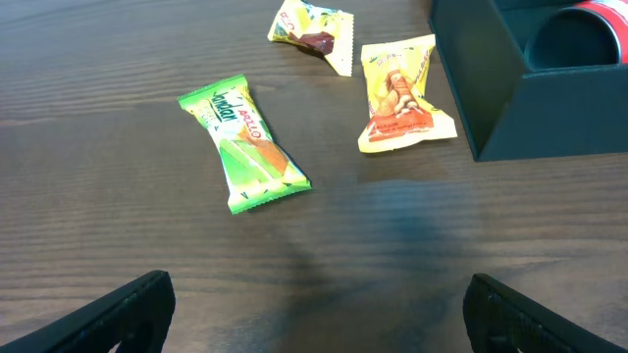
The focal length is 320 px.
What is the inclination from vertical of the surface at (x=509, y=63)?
Around 2 deg.
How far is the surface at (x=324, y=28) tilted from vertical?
Around 72 deg.
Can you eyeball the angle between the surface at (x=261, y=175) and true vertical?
Around 75 deg.
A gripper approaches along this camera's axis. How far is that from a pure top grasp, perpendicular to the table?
Around 34 deg.
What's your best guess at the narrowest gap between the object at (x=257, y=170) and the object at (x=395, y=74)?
Around 42 millimetres.
